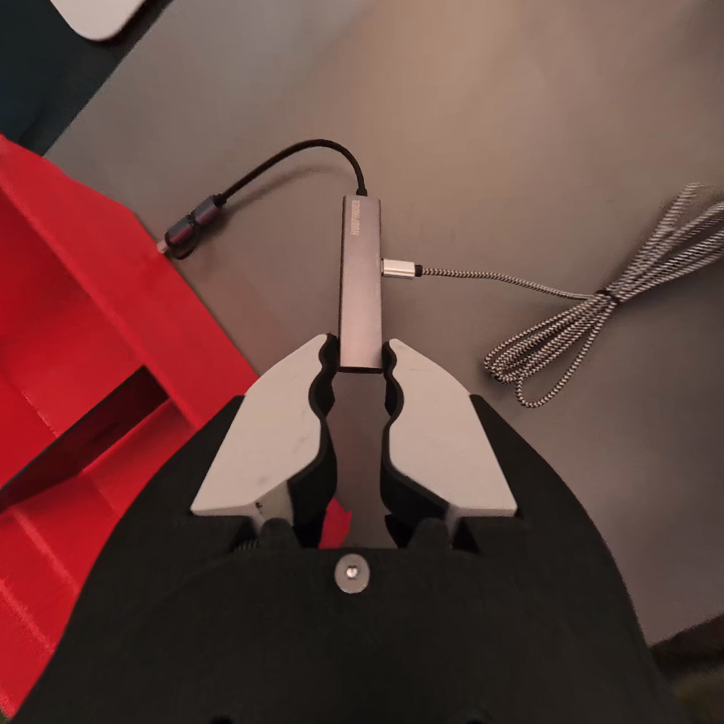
viewer distance to the spot at (602, 486) (cm):
21.5
the grey table at pixel (509, 137) or the spot at (42, 277) in front:
grey table at pixel (509, 137)
further back: the spot at (258, 433) or the spot at (601, 419):
spot at (601, 419)
the spot at (402, 477) depth from viewpoint (cm):
6.9
range to the spot at (506, 393) (cm):
21.6
